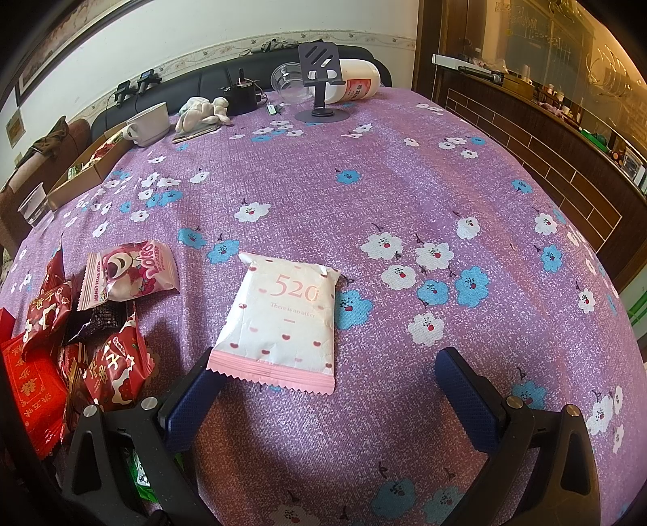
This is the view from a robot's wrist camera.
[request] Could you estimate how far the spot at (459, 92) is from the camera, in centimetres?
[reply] 81.0 centimetres.
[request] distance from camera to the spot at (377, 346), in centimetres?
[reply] 11.6 centimetres.
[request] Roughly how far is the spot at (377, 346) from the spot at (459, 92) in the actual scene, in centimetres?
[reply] 128.9 centimetres.
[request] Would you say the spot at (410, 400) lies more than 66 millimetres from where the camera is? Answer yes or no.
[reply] Yes.
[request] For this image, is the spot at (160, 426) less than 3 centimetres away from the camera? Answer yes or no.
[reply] No.
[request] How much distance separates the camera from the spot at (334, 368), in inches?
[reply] 4.3 inches.
